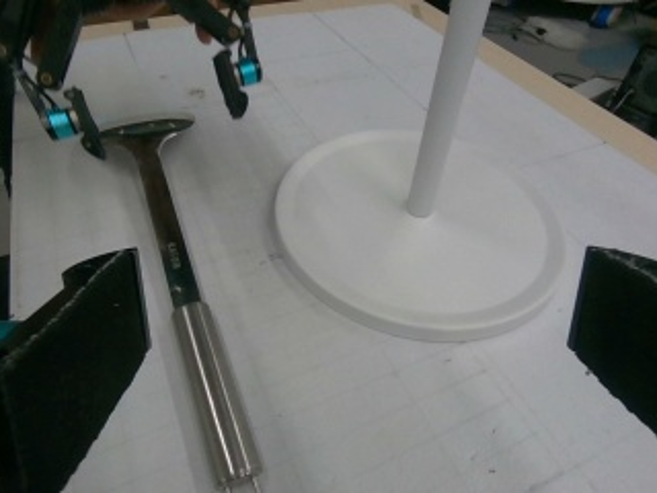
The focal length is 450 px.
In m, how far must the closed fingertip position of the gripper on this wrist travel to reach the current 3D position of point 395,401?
0.149

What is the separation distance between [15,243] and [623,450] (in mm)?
381

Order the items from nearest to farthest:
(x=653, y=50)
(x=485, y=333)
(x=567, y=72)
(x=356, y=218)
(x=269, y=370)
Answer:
(x=269, y=370)
(x=485, y=333)
(x=356, y=218)
(x=653, y=50)
(x=567, y=72)

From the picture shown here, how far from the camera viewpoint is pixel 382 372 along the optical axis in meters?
0.248

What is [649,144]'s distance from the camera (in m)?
0.444

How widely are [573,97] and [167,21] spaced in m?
0.512

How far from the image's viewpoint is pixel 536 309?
27.5cm

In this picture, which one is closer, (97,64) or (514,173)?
(514,173)

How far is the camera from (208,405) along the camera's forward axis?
0.713 feet

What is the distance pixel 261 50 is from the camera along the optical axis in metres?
0.525

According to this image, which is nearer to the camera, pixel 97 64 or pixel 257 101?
pixel 257 101

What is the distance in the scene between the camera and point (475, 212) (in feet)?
1.085

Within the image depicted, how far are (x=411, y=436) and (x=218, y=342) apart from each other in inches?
4.42

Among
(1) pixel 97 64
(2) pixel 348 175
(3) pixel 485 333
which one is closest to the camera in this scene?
(3) pixel 485 333

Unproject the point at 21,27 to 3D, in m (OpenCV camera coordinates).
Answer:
(-0.156, -0.111, 0.218)

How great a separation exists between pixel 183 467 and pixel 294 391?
0.064m

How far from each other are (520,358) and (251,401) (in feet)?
0.505

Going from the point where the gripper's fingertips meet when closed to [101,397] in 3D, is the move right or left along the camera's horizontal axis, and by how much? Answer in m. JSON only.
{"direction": "left", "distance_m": 0.043}

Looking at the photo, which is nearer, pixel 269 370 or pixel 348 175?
pixel 269 370

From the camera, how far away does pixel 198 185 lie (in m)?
0.347

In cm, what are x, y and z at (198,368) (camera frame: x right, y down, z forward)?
(-6.8, 6.4, 23.0)

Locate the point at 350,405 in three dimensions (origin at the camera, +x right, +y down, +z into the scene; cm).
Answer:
(1.1, 8.3, 23.4)

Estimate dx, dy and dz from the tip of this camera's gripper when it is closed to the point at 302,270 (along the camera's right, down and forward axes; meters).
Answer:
(-0.020, 0.008, 0.169)

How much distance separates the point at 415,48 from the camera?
55.3 cm

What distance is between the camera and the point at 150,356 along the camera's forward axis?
0.244 metres

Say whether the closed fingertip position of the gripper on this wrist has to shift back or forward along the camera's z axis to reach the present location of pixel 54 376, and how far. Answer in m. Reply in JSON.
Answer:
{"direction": "back", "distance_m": 0.051}

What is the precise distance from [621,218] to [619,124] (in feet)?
0.567
